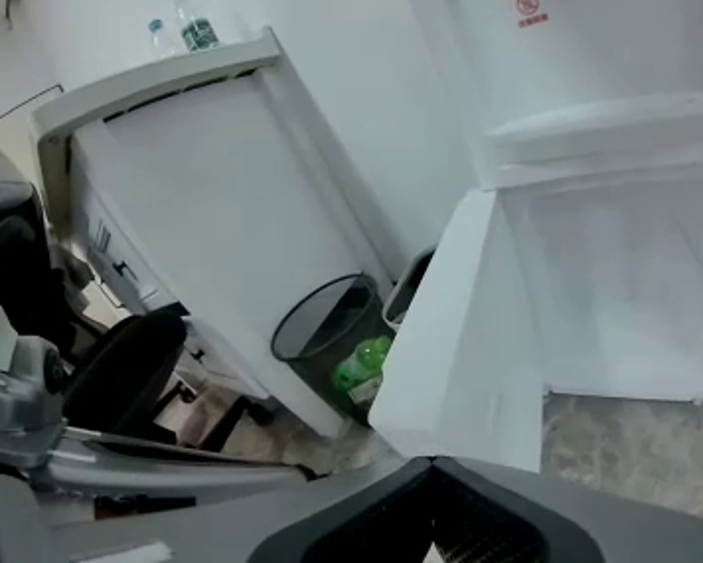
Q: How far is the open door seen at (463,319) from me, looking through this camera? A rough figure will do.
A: 15 centimeters.
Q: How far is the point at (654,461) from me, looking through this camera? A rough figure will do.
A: 23 centimeters.
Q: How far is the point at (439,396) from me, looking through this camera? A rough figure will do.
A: 12 centimeters.
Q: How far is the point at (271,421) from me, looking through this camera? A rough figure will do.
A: 80 centimeters.
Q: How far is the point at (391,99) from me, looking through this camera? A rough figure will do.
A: 53 centimeters.
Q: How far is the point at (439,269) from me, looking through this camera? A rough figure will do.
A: 21 centimeters.
